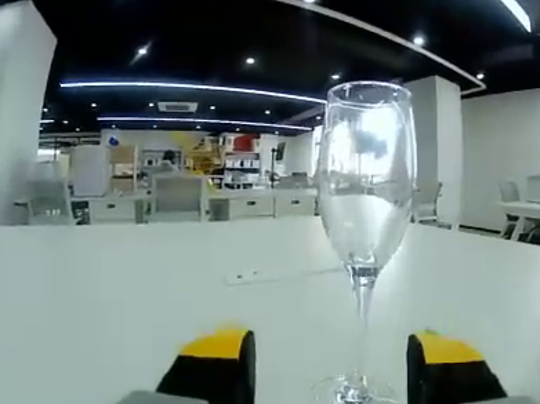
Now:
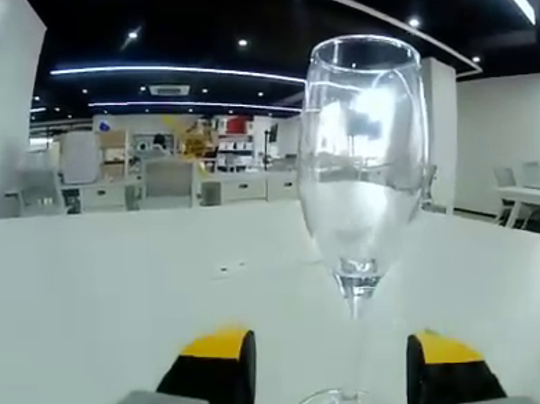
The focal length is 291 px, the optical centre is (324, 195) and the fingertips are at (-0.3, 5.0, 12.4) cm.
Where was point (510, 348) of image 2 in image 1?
[510, 348]
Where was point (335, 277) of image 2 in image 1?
[346, 268]
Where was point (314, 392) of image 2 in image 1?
[322, 379]
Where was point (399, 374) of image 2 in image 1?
[401, 369]
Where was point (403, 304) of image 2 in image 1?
[408, 309]
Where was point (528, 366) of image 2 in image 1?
[528, 366]
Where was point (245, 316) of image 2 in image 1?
[247, 318]
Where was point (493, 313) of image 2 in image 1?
[491, 316]
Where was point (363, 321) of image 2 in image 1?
[368, 319]
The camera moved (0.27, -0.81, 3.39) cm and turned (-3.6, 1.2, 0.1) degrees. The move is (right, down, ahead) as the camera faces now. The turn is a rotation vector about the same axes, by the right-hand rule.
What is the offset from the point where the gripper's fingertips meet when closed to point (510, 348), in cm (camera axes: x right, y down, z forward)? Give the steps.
In image 1: (510, 348)
Lens distortion: too large to triangulate
Estimated depth ~ 21.1 cm
Right of the camera ~ 18.0 cm
Down from the camera ~ 14.8 cm
From the fingertips = (right, down, depth) - fingertips = (18.0, 14.8, 21.1) - (-0.3, 5.0, 12.4) = (18.3, 9.8, 8.7) cm
Would closing now pinch that exact spot? no
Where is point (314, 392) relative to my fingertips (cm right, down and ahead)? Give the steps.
In image 1: (322, 379)
Lens distortion: too large to triangulate
Estimated depth ~ 18.2 cm
Right of the camera ~ -0.8 cm
Down from the camera ~ 14.7 cm
From the fingertips = (right, down, depth) - fingertips = (-0.8, 14.7, 18.2) - (-0.3, 5.0, 12.4) = (-0.5, 9.7, 5.8) cm
Would closing now pinch that exact spot? no
